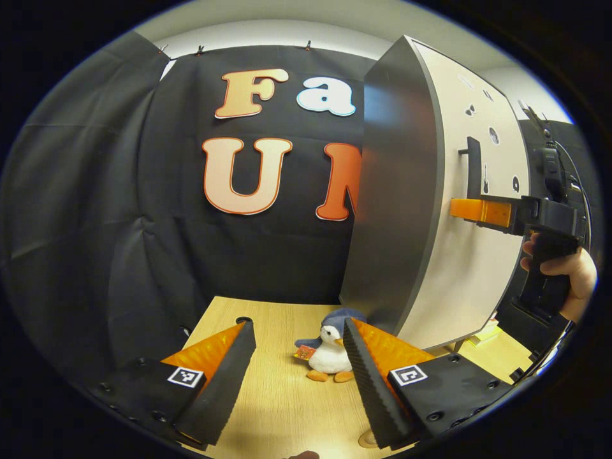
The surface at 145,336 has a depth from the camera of 53.7 cm.
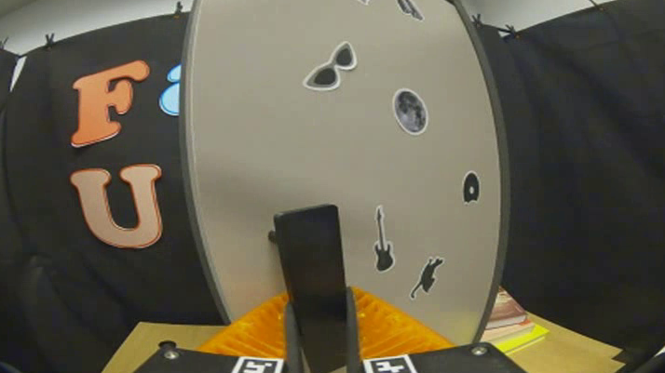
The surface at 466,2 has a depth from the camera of 131.4 cm.
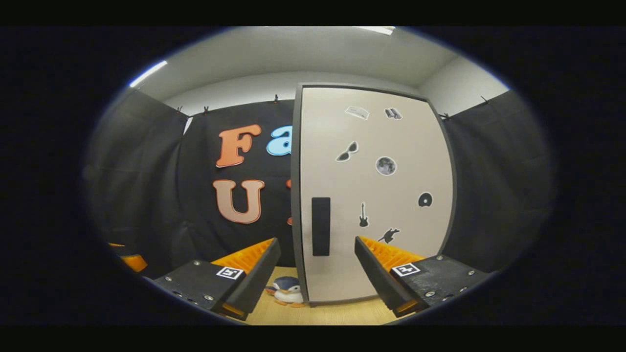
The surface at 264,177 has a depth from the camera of 72.0 cm.
